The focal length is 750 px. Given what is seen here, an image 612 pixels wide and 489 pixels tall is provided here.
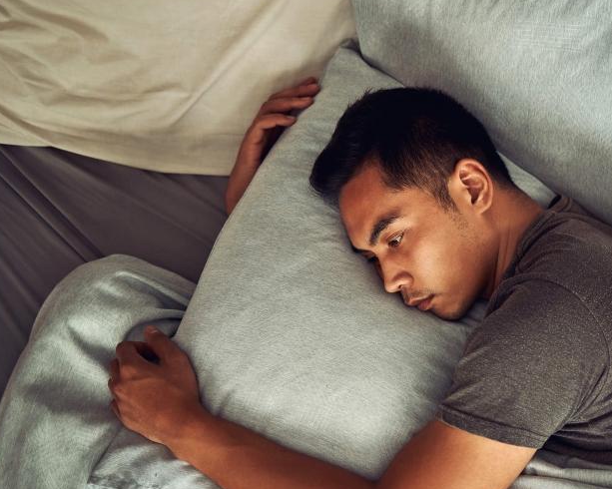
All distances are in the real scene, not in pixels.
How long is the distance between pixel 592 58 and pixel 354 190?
1.34 feet

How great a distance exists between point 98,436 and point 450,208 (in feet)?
2.05

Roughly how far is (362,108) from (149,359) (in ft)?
1.76

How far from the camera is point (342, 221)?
1222 millimetres

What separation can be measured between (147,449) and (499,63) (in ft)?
2.62

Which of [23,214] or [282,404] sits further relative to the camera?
[23,214]

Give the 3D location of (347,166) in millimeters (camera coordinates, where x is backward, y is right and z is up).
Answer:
(-1211, 67, 126)

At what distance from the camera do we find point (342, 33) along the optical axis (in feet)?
4.92

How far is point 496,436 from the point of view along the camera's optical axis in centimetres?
89

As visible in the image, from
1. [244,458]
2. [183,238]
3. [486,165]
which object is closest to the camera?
[244,458]

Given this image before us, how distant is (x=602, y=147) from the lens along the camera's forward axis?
45.6 inches

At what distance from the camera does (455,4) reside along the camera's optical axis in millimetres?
1231

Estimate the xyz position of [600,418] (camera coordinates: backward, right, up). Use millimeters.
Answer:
(-999, 390, -231)

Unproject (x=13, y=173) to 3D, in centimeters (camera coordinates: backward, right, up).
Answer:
(-158, -61, 15)

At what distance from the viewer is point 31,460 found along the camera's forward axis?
1.09 m

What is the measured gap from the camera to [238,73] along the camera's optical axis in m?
1.53

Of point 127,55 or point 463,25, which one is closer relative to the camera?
point 463,25

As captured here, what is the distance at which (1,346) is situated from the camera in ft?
4.37

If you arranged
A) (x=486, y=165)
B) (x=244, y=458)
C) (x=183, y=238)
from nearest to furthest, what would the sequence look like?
1. (x=244, y=458)
2. (x=486, y=165)
3. (x=183, y=238)

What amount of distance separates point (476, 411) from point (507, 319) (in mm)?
121

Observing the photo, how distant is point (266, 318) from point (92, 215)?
566 mm

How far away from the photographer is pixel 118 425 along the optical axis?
113 cm

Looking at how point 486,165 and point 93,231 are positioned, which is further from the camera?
point 93,231
